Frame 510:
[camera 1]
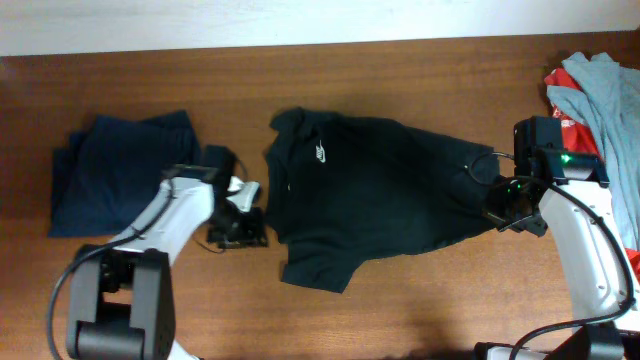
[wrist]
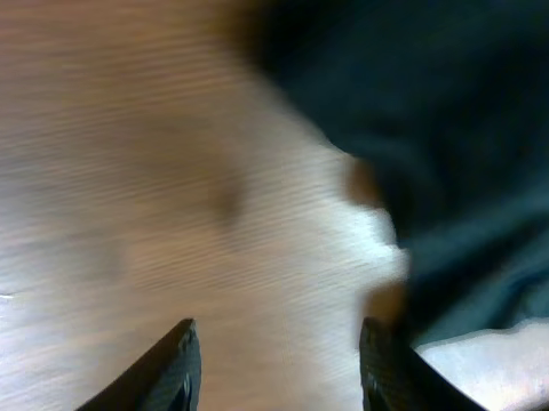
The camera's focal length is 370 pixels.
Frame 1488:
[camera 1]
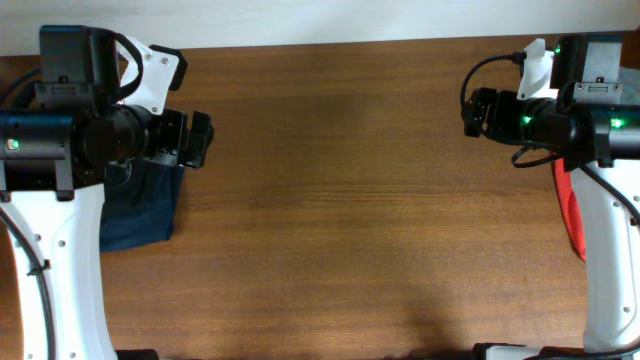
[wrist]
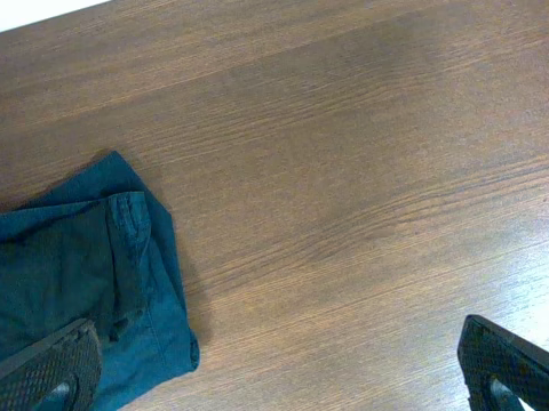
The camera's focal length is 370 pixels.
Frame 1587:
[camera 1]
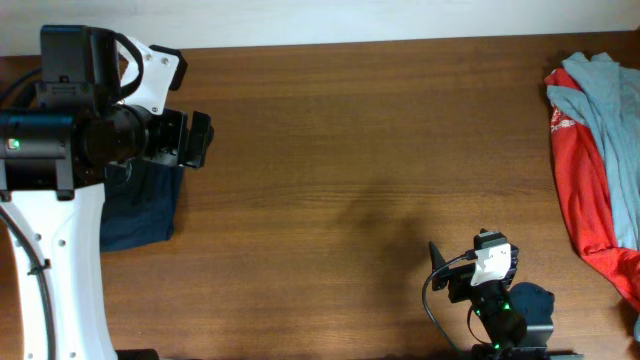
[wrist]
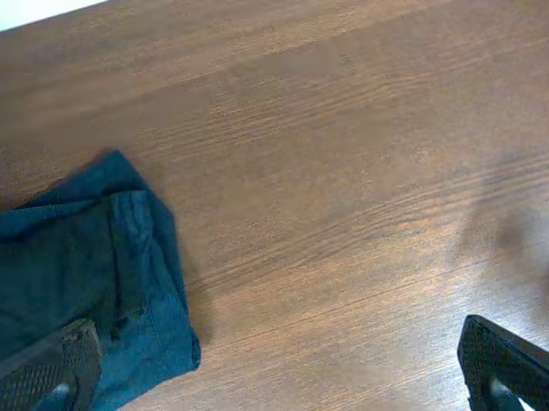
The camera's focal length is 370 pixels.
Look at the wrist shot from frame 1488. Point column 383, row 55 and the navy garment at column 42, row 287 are 491 millimeters apart.
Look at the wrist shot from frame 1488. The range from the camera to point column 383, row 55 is 490 millimeters.
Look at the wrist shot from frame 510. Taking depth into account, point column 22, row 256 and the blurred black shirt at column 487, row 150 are 141 millimeters apart.
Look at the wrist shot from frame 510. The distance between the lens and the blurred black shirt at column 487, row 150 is 122 millimeters.
